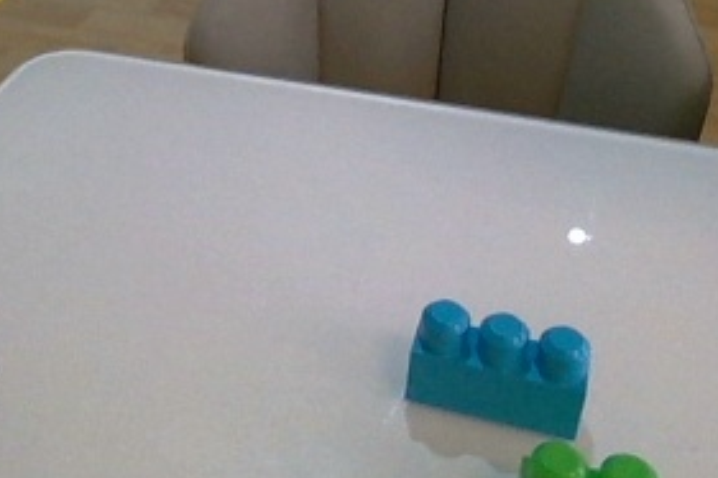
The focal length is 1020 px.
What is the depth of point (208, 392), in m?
0.584
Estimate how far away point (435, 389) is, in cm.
56.2
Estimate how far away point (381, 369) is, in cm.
60.1
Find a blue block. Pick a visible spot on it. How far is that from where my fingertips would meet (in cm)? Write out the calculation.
Where the fingertips would meet: at (394, 323), depth ~ 10.2 cm
Blue block: at (499, 374), depth ~ 54.3 cm
Ahead = object depth - fingertip depth = 54.3 - 10.2 = 44.1 cm
Right of the fingertips ~ 9.5 cm
Down from the fingertips ~ 12.0 cm
Distance = sqrt(ahead**2 + right**2 + down**2) = sqrt(44.1**2 + 9.5**2 + 12.0**2) = 46.7 cm
